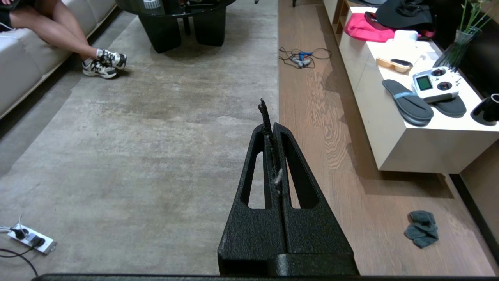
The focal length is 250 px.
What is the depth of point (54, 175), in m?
1.30
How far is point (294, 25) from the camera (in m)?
2.40
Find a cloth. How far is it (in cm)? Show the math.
Pixel: (422, 233)
Endpoints: (404, 234), (435, 223)
Span in the image = sqrt((435 - 404)^2 + (234 - 223)^2) = 33 px
Real span ≈ 13.6 cm
Distance from the camera = focal length * real span / span in the image = 250 * 13.6 / 33 = 103.0 cm
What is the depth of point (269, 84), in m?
1.80
